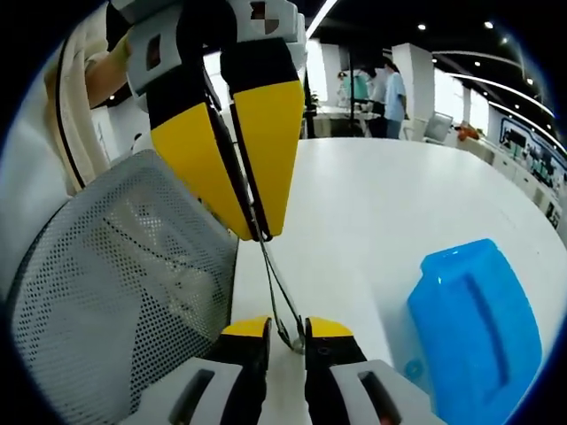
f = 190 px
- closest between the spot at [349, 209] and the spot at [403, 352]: The spot at [403, 352].
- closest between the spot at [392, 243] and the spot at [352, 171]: The spot at [392, 243].
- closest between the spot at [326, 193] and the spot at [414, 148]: The spot at [326, 193].
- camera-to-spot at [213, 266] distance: 18.1 centimetres.
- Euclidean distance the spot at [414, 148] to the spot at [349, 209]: 53.2 centimetres.
